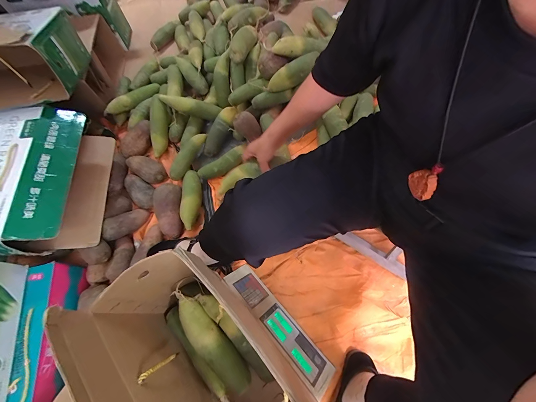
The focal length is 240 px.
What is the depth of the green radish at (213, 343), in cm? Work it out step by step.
Endpoints: (176, 295), (249, 385)
Physical size: about 21.4 cm
Size in pixels = sqrt((249 - 176)^2 + (385 - 295)^2) = 116 px
Distance = focal length * physical size / size in pixels = 240 * 21.4 / 116 = 44.3 cm
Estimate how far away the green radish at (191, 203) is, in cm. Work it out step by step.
Endpoints: (194, 170), (188, 230)
Physical size: about 18.2 cm
Size in pixels = sqrt((194 - 188)^2 + (230 - 170)^2) = 60 px
Distance = focal length * physical size / size in pixels = 240 * 18.2 / 60 = 72.8 cm
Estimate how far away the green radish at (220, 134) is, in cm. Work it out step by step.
Endpoints: (232, 106), (206, 155)
Physical size: about 19.0 cm
Size in pixels = sqrt((232 - 206)^2 + (155 - 106)^2) = 55 px
Distance = focal length * physical size / size in pixels = 240 * 19.0 / 55 = 82.9 cm
